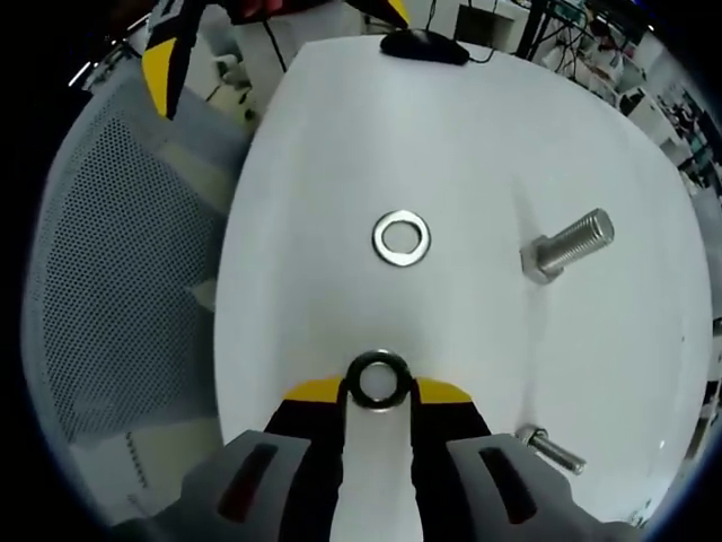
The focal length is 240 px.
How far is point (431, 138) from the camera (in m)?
0.162
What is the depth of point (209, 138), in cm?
14.1
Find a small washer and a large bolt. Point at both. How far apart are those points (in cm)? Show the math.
Small washer: at (397, 259), depth ≈ 14.0 cm
Large bolt: at (545, 256), depth ≈ 11.5 cm
Offset across the image ≈ 8.9 cm
Depth offset = 14.0 - 11.5 = 2.5 cm
Total distance = √(offset across the image² + depth offset²) = √(8.9² + 2.5²) = 9.2 cm
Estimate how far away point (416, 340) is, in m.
0.130
